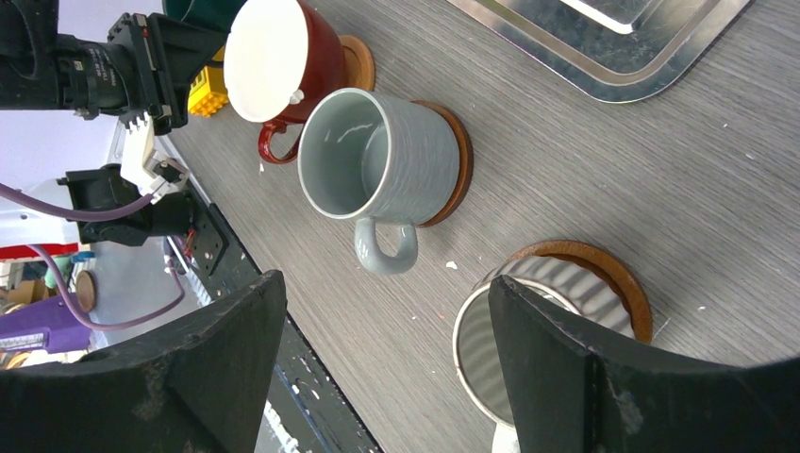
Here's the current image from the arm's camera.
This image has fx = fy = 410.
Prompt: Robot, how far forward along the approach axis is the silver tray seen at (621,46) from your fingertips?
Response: 17.7 cm

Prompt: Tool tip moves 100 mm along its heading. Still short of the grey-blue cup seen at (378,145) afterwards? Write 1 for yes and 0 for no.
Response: 1

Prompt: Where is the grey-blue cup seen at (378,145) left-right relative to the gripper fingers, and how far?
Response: left: 1.1 cm

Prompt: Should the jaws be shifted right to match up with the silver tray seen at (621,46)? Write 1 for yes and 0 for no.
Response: 1

